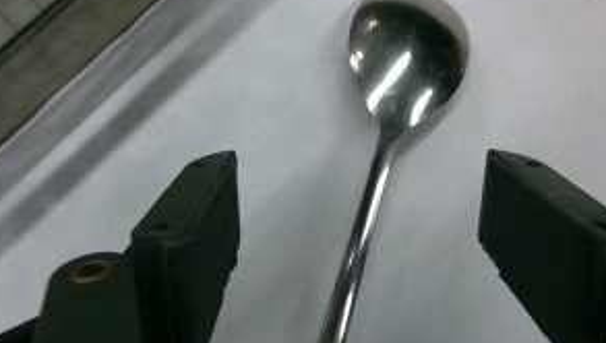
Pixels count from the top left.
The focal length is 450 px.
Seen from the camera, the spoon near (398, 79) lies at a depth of 13 cm.
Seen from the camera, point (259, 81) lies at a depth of 14 cm.
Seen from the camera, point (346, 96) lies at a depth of 14 cm.
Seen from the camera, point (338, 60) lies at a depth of 14 cm.
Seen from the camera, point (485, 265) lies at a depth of 14 cm.
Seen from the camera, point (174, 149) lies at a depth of 14 cm.
